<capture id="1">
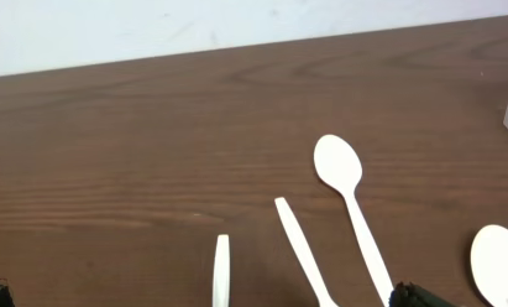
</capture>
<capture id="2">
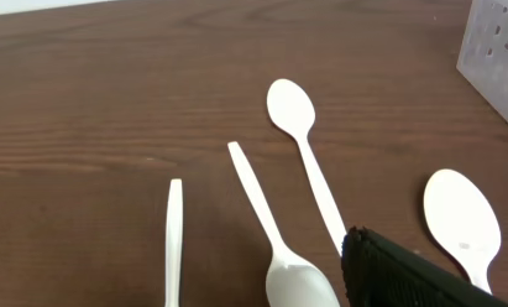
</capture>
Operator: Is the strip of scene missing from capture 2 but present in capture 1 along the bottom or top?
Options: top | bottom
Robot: top
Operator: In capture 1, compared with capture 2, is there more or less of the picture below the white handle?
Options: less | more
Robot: less
